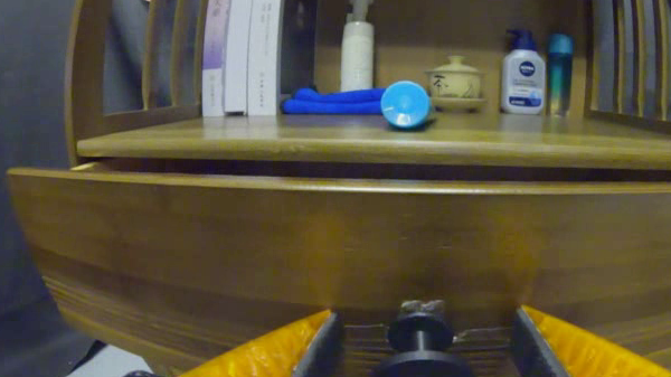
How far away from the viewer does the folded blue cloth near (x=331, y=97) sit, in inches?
15.3 inches
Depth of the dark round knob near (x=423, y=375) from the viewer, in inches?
4.3 inches
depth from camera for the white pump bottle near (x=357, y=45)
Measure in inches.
17.7 inches
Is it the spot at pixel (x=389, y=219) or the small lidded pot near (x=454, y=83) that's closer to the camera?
the spot at pixel (x=389, y=219)
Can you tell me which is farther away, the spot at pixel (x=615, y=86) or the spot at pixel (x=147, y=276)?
the spot at pixel (x=615, y=86)
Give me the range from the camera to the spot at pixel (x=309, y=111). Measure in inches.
15.2 inches
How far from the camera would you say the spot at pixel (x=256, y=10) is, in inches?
14.1 inches
